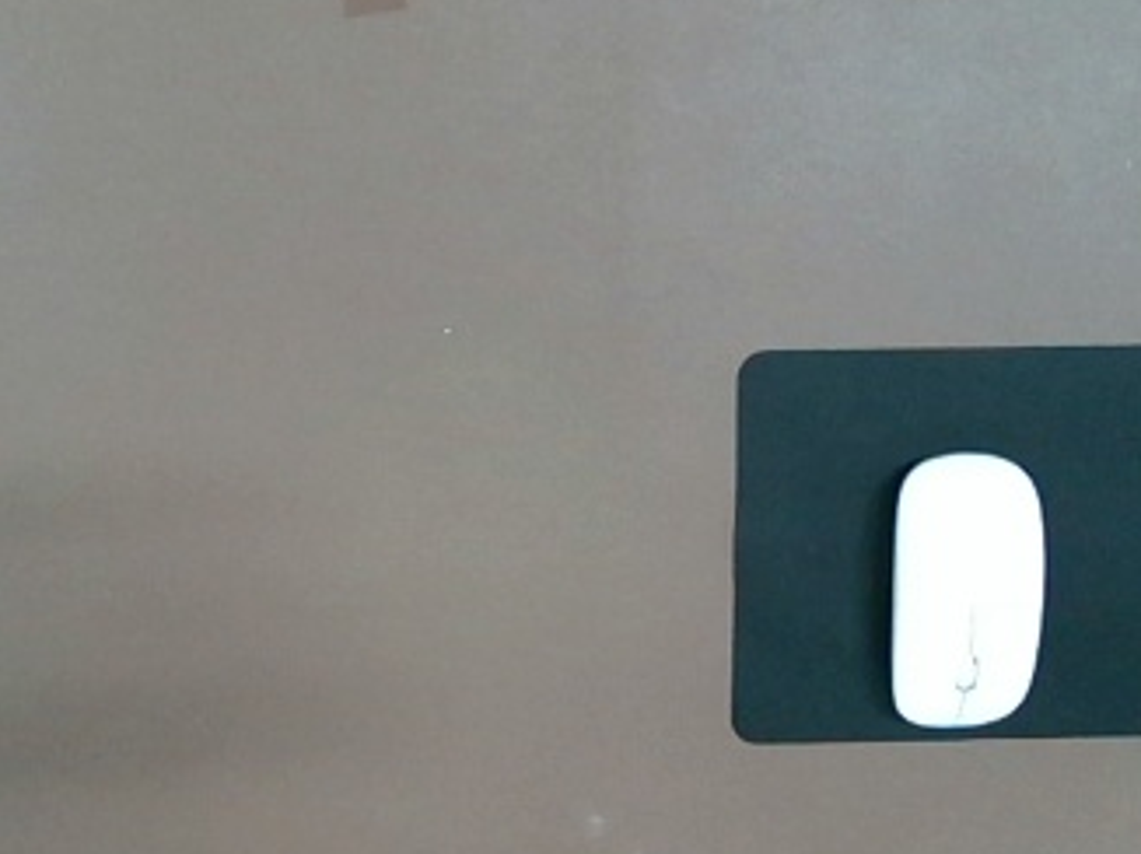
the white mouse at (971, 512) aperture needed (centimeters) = 6.0
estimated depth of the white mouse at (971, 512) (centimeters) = 53.5
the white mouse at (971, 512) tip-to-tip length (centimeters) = 11.2
